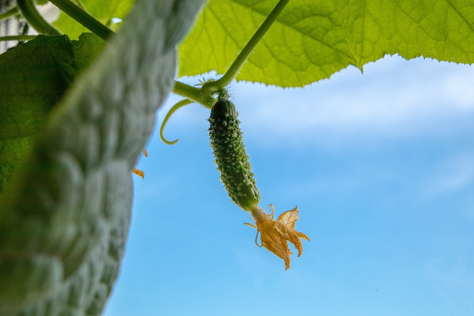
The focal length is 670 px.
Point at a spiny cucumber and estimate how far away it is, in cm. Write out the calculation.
Location: (232, 155)
Edge pixels: (217, 100), (247, 210)
Span in pixels = sqrt((247 - 217)^2 + (210 - 100)^2) = 114 px
True span ≈ 5.6 cm
Distance = focal length * true span / span in pixels = 670 * 5.6 / 114 = 32.9 cm
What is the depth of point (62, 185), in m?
0.17
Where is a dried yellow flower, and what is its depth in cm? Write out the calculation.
Location: (279, 232)
Edge pixels: (257, 207), (299, 256)
Span in pixels = sqrt((299 - 257)^2 + (256 - 207)^2) = 65 px
True span ≈ 3.3 cm
Distance = focal length * true span / span in pixels = 670 * 3.3 / 65 = 34.0 cm
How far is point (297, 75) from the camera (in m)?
0.43
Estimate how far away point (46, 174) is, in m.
0.17
